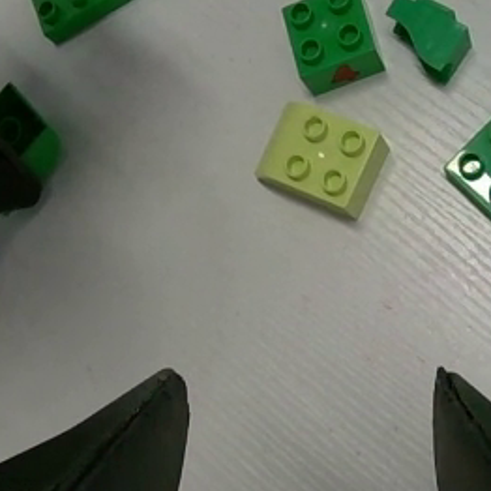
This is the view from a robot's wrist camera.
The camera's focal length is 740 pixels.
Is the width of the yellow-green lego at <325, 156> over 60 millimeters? No.
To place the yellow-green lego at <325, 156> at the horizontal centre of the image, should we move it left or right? Left.
